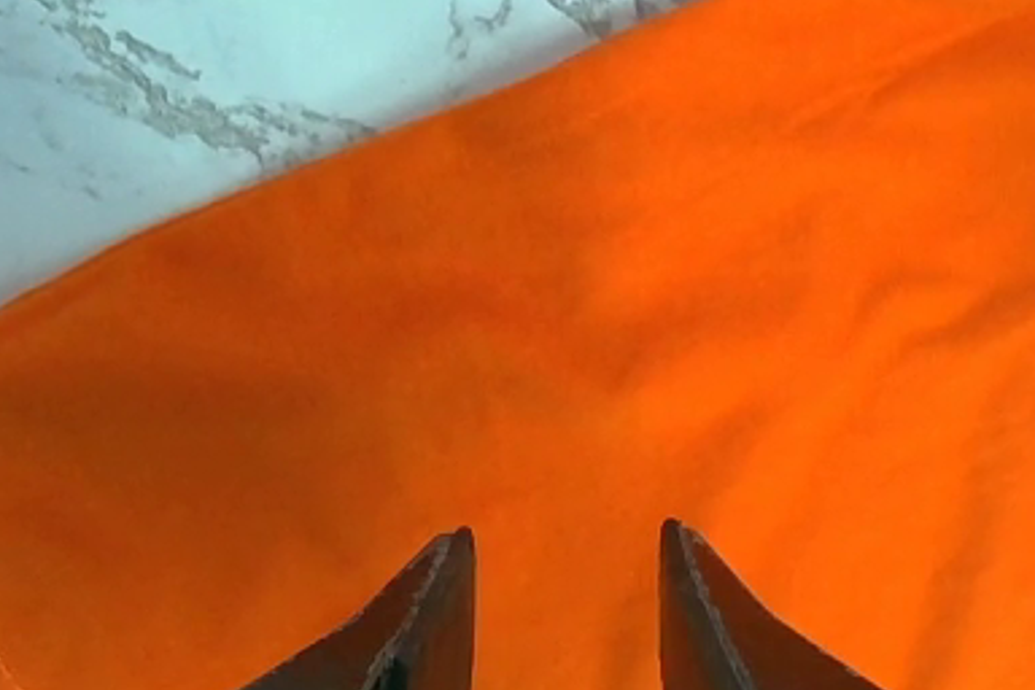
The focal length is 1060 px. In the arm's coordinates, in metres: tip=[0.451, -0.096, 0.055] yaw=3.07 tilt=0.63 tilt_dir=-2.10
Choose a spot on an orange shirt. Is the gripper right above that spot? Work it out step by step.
Orange shirt: at (963, 268)
Going straight down, the gripper lands at: (495, 461)
Gap right in the picture ≈ 0.094 m
Gap up in the picture ≈ 0.028 m
Picture right, in the arm's axes = (cos(yaw), sin(yaw)) = (cos(3.07), sin(3.07)) = (-0.997, 0.072)
Picture up, in the arm's axes = (-sin(yaw), cos(yaw)) = (-0.072, -0.997)
Move = gap right * picture right + gap up * picture up = 0.094 * (-0.997, 0.072) + 0.028 * (-0.072, -0.997) = (-0.096, -0.021) m
Target = tip + move = (0.451, -0.096) + (-0.096, -0.021) = (0.355, -0.117) m
Length of the move = sqrt((-0.096)^2 + (-0.021)^2) = 0.098 m
Lined up (within 0.02 m)? 0.098 >= 0.02, so no
